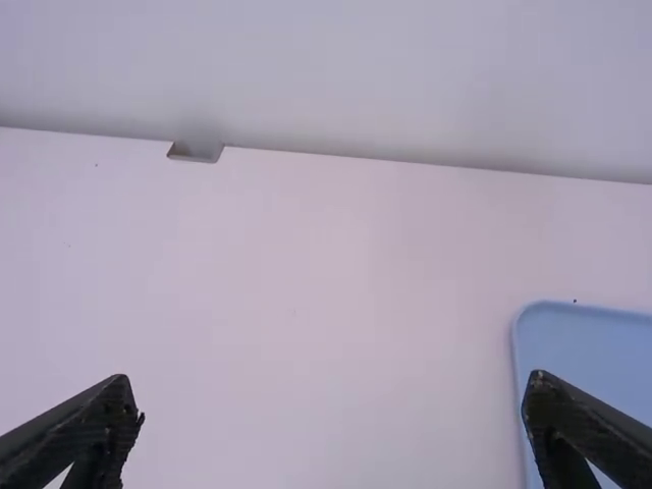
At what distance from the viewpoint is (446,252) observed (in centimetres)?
38.8

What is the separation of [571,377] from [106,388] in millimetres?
338

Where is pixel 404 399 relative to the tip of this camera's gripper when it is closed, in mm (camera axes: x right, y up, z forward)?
(59, -81, 212)

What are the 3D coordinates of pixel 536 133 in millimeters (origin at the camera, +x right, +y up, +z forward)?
(233, 128, 442)

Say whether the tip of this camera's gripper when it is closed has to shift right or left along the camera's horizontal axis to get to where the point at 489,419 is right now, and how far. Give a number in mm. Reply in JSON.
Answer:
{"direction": "right", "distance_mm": 121}

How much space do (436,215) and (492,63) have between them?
0.157 metres

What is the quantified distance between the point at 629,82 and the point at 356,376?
0.380 metres

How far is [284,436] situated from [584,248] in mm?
330

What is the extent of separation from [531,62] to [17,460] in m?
0.456

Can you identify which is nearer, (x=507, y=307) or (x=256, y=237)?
(x=507, y=307)

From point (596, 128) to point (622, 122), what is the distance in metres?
0.024

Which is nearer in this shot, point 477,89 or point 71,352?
point 71,352

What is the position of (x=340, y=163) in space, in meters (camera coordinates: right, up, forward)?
(0.016, 0.100, 0.466)

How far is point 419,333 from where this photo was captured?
339mm

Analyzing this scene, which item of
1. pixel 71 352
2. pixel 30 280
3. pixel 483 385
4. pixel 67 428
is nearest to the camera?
pixel 67 428

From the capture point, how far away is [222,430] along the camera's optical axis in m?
0.297

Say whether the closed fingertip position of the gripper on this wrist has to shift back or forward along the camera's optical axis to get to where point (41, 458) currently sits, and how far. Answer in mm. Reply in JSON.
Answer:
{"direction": "back", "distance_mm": 29}

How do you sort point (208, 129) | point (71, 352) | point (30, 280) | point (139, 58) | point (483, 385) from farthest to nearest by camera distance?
point (208, 129), point (139, 58), point (30, 280), point (71, 352), point (483, 385)

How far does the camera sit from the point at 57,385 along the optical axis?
319 millimetres

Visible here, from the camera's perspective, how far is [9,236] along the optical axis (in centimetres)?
41.0

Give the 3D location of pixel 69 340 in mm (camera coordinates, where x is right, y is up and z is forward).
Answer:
(-222, -79, 341)

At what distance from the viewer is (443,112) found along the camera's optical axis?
1.438ft

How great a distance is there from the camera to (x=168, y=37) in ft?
1.361

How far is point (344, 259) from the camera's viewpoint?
386mm

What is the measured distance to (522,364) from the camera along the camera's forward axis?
318 mm

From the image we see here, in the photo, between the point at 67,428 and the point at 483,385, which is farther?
the point at 483,385

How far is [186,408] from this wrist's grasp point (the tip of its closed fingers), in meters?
0.254
